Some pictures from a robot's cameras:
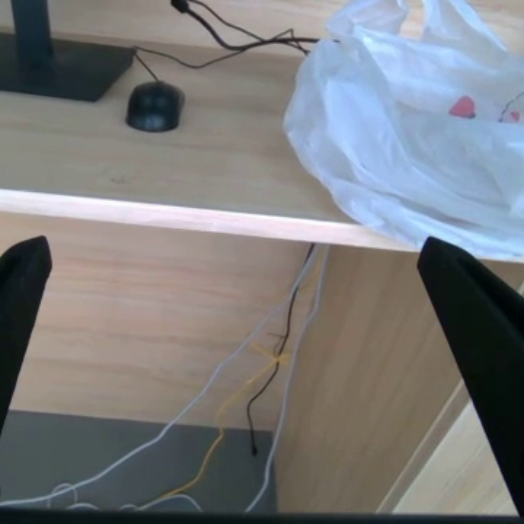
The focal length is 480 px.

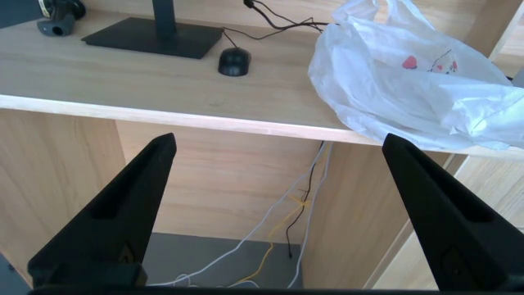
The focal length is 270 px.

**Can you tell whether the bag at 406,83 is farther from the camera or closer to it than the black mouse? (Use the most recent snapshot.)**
closer

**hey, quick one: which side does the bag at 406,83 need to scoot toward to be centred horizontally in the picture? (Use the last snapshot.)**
left

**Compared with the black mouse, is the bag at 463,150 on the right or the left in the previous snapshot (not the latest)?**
right

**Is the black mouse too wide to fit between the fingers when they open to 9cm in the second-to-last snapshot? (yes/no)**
no

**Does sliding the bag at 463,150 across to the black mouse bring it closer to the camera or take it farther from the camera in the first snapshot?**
farther

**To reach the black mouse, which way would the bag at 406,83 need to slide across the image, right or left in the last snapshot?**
left

